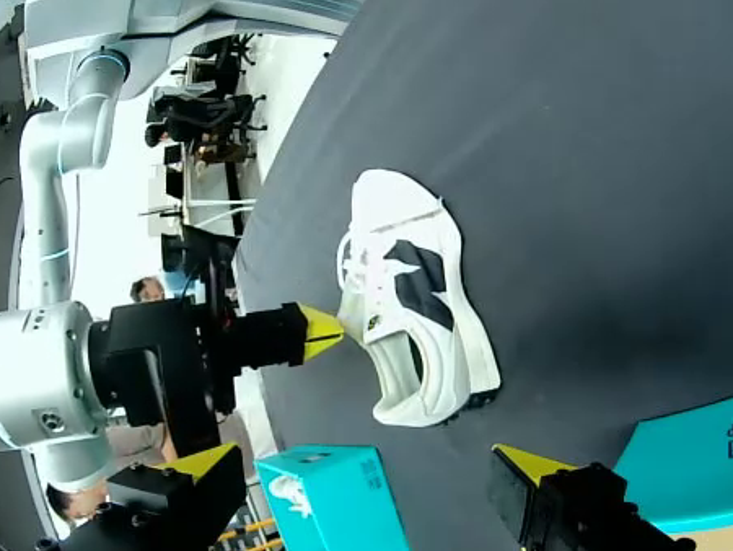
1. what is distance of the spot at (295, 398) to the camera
Maybe 786 mm.
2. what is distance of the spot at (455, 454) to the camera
Maybe 365 mm.
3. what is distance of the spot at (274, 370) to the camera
Maybe 904 mm.
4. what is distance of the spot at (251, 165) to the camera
Maybe 3463 mm.
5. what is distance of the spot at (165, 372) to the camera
Maybe 158 mm.
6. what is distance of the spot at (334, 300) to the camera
Maybe 578 mm.
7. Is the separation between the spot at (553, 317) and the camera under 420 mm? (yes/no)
Yes.
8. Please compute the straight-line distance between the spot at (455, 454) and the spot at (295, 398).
Best guess: 514 mm.
